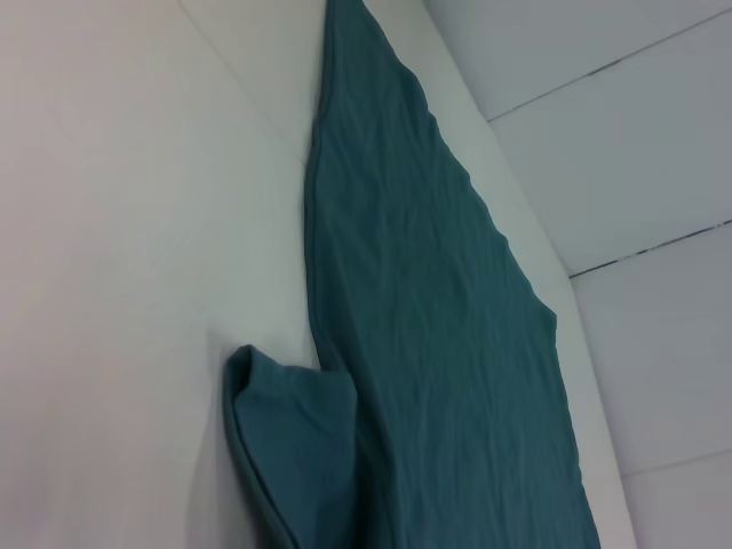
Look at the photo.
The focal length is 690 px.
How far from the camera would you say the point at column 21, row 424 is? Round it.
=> About 18 cm.
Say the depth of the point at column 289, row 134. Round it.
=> About 39 cm.
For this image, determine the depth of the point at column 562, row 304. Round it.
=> About 106 cm.
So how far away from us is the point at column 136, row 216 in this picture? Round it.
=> About 25 cm.
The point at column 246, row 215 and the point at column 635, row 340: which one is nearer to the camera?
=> The point at column 246, row 215.
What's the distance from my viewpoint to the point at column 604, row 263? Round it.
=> About 121 cm.
